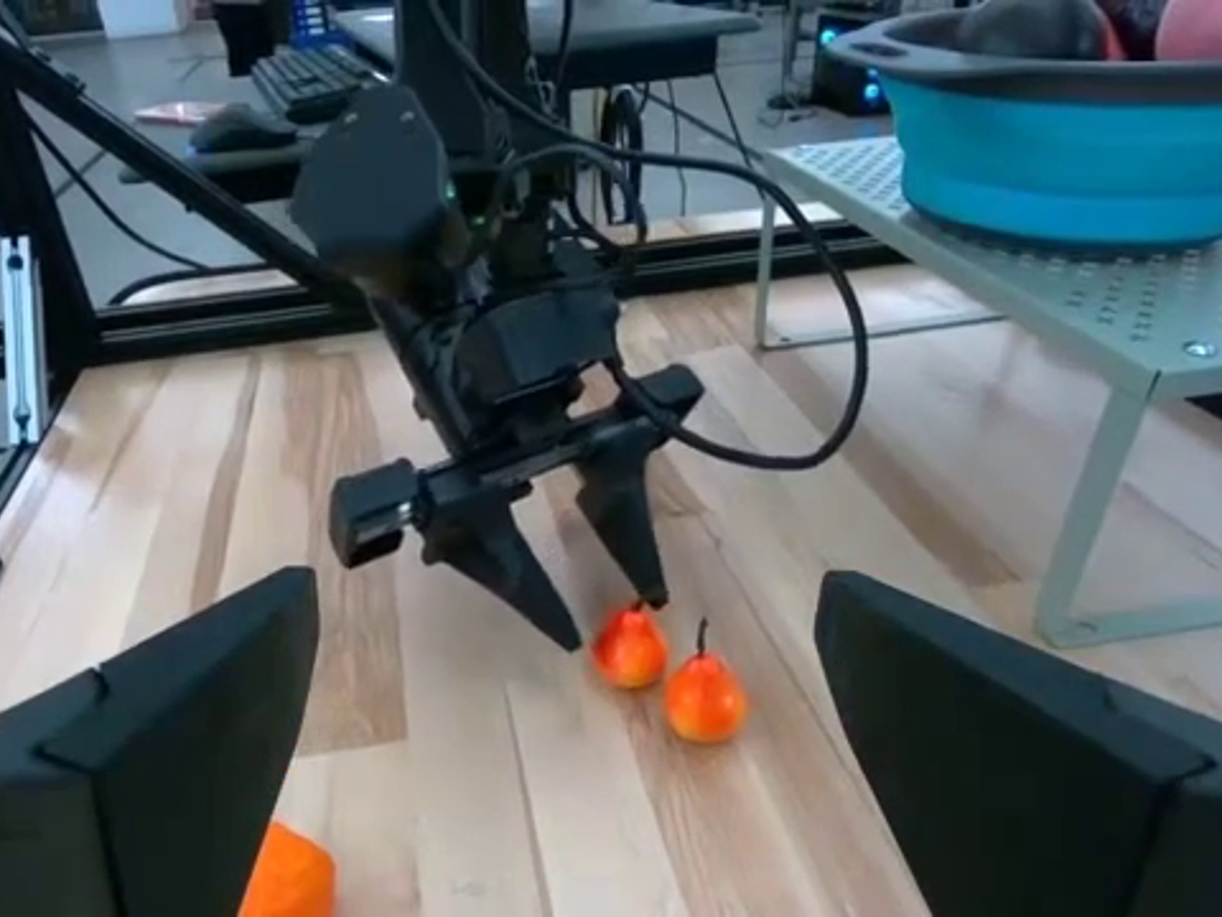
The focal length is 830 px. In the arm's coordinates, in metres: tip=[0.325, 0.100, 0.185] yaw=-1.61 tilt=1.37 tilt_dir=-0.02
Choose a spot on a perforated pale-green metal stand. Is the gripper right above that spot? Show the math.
Perforated pale-green metal stand: at (1185, 322)
Where the gripper would land: below the image
Gap right in the image: about 0.239 m
Gap up in the image: about 0.206 m
Image right, in the arm's axes = (cos(yaw), sin(yaw)) = (cos(-1.61), sin(-1.61)) = (-0.039, -0.999)
Image up, in the arm's axes = (-sin(yaw), cos(yaw)) = (0.999, -0.039)
Move = gap right * image right + gap up * image up = 0.239 * (-0.039, -0.999) + 0.206 * (0.999, -0.039) = (0.196, -0.247) m
New position = tip + move = (0.325, 0.100) + (0.196, -0.247) = (0.521, -0.147) m
Length of the move = sqrt(0.196^2 + (-0.247)^2) = 0.315 m
Lined up (within 0.02 m)? 0.315 >= 0.02, so no
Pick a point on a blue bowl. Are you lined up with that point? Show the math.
Blue bowl: at (1070, 154)
Where the gripper would land: below the image
Gap right in the image: about 0.212 m
Gap up in the image: about 0.258 m
Image right, in the arm's axes = (cos(yaw), sin(yaw)) = (cos(-1.61), sin(-1.61)) = (-0.039, -0.999)
Image up, in the arm's axes = (-sin(yaw), cos(yaw)) = (0.999, -0.039)
Move = gap right * image right + gap up * image up = 0.212 * (-0.039, -0.999) + 0.258 * (0.999, -0.039) = (0.249, -0.222) m
New position = tip + move = (0.325, 0.100) + (0.249, -0.222) = (0.574, -0.122) m
Length of the move = sqrt(0.249^2 + (-0.222)^2) = 0.334 m
Lined up (within 0.02 m)? 0.334 >= 0.02, so no
